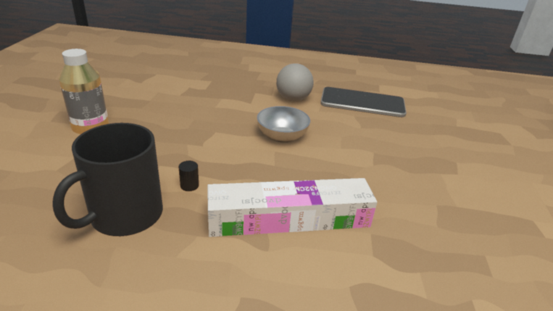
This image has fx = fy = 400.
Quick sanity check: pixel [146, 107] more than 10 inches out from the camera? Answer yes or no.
Yes

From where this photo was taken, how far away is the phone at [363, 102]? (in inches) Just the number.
28.9

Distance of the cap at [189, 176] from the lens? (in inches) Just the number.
19.5

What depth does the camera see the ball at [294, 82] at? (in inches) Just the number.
27.2

